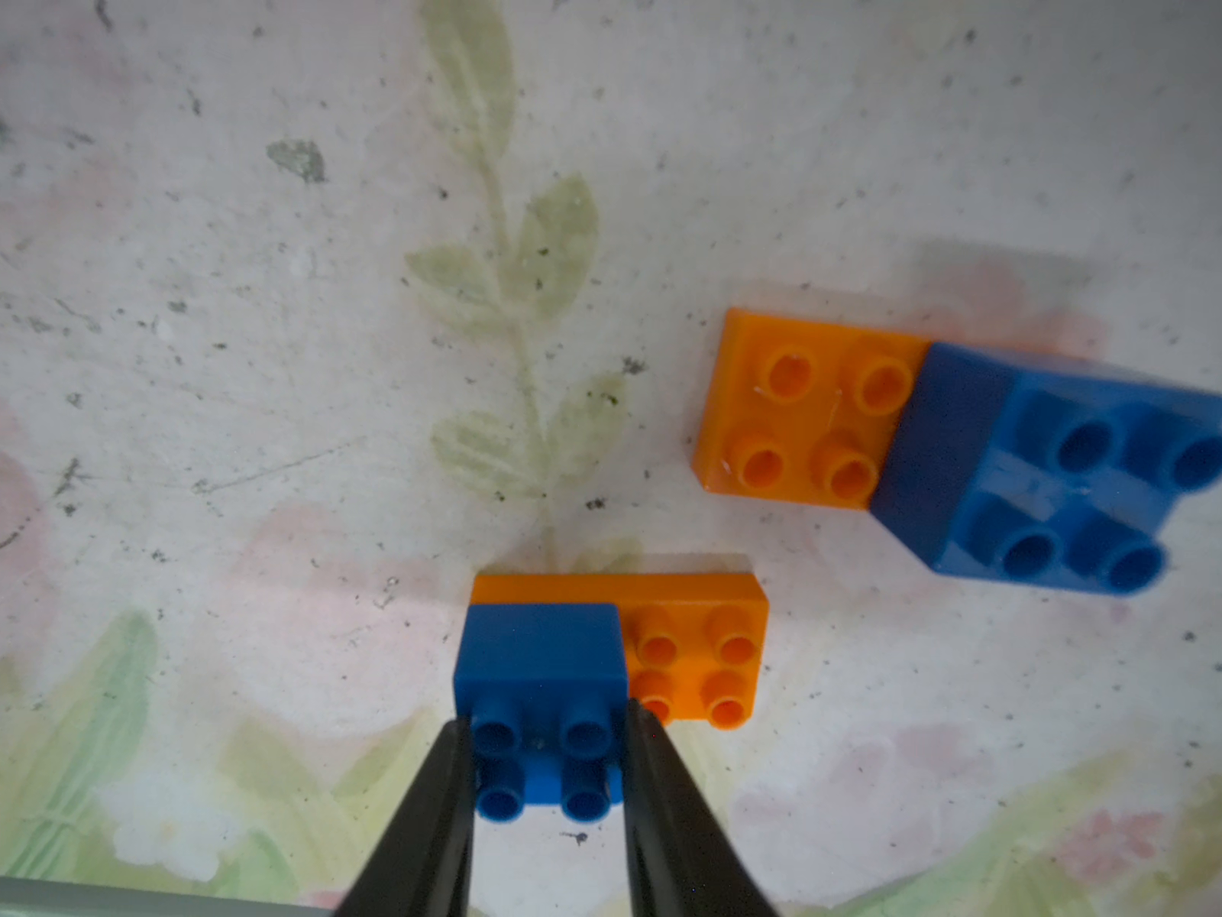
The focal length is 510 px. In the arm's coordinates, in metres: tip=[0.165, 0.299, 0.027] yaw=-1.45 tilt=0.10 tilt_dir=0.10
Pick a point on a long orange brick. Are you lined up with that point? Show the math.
Long orange brick: pixel (690, 651)
Spot straight below the gripper: (545, 741)
Offset right in the picture ≈ 0.031 m
Offset up in the picture ≈ 0.004 m
Picture right, in the arm's axes = (cos(yaw), sin(yaw)) = (cos(-1.45), sin(-1.45)) = (0.121, -0.993)
Picture up, in the arm's axes = (-sin(yaw), cos(yaw)) = (0.993, 0.121)
Move = offset right × picture right + offset up × picture up = 0.031 × (0.121, -0.993) + 0.004 × (0.993, 0.121) = (0.008, -0.030) m
New position = tip + move = (0.165, 0.299) + (0.008, -0.030) = (0.173, 0.269) m
Distance to move = √(0.008² + (-0.030)²) = 0.031 m
Lined up (within 0.02 m)? 0.031 ≥ 0.02, so no
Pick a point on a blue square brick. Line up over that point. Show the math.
Blue square brick: pixel (542, 659)
Spot straight below the gripper: (545, 741)
Offset right in the picture ≈ 0.000 m
Offset up in the picture ≈ 0.015 m
Picture right, in the arm's axes = (cos(yaw), sin(yaw)) = (cos(-1.45), sin(-1.45)) = (0.121, -0.993)
Picture up, in the arm's axes = (-sin(yaw), cos(yaw)) = (0.993, 0.121)
Move = offset right × picture right + offset up × picture up = 0.000 × (0.121, -0.993) + 0.015 × (0.993, 0.121) = (0.015, 0.002) m
New position = tip + move = (0.165, 0.299) + (0.015, 0.002) = (0.180, 0.301) m
Distance to move = √(0.015² + 0.002²) = 0.015 m
Lined up already (within 0.02 m)? 0.015 < 0.02, so yes
